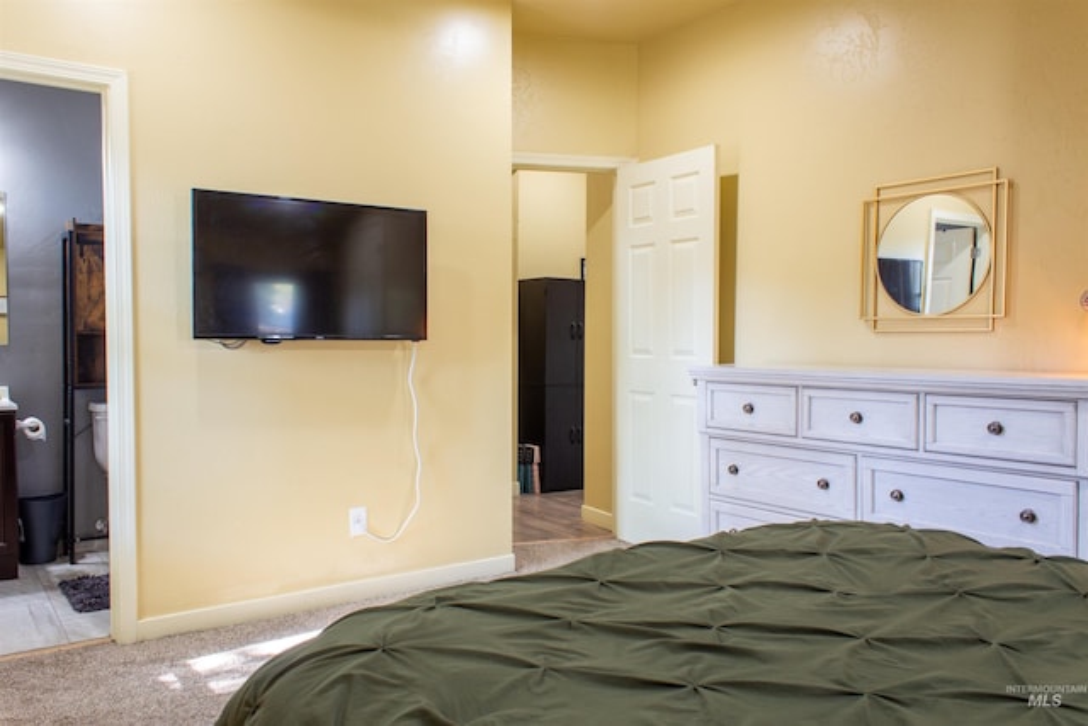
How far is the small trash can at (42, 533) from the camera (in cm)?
404.7
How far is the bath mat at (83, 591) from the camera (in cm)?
352.9
